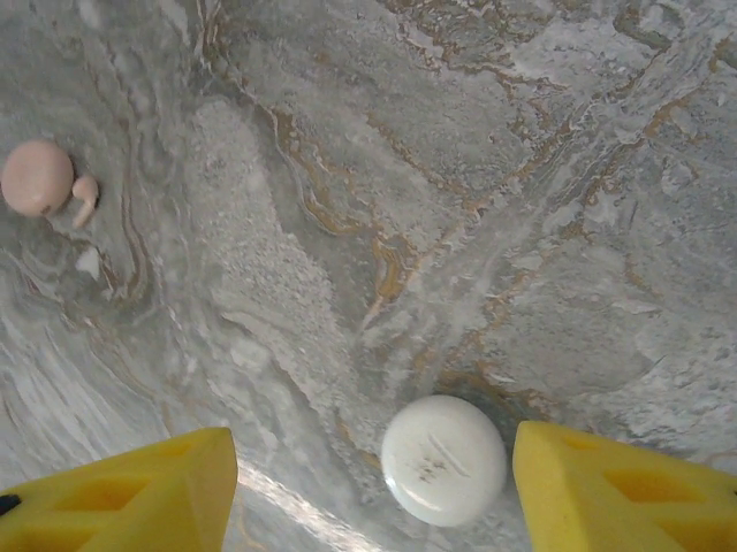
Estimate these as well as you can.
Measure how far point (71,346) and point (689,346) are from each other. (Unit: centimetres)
32.4 centimetres.

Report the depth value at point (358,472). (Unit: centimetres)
20.3 centimetres.

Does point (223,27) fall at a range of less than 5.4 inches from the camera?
No.

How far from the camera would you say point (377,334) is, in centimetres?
20.8 centimetres.

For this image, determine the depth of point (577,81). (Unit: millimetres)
191 millimetres.

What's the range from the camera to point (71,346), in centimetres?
27.6 centimetres.

